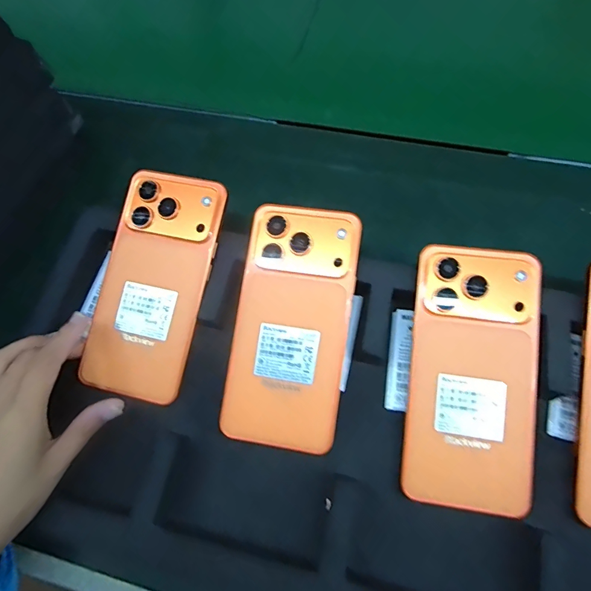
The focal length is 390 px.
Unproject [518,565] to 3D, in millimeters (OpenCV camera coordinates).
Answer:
(125, 151, 218)

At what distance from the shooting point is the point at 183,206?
286mm

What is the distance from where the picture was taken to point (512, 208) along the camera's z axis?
1.059 ft

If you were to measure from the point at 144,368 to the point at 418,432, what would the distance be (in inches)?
7.42

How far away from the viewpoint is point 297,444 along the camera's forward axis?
253 millimetres

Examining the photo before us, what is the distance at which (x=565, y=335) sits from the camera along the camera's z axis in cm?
25.4

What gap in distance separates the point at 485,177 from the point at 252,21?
59.9 cm

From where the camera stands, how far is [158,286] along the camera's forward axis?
0.925 feet

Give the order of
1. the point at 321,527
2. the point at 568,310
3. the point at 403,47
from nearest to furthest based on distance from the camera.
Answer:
the point at 321,527
the point at 568,310
the point at 403,47

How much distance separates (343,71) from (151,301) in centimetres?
60.0

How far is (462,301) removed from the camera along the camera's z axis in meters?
0.253

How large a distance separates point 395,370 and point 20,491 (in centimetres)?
23.9

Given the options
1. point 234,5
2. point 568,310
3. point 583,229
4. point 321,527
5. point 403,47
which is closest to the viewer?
point 321,527

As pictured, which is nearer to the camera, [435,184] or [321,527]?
[321,527]

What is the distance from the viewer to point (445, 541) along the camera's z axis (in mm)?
230

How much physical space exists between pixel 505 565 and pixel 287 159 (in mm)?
323

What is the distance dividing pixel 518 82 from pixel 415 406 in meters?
0.648

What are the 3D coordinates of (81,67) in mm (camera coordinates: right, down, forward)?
(-444, -473, 808)

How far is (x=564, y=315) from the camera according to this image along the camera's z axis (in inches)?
10.09

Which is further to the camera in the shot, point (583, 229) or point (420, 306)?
point (583, 229)

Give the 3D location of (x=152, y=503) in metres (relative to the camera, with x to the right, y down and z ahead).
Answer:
(-0.087, 0.127, 0.238)

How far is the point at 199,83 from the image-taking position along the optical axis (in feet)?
2.829
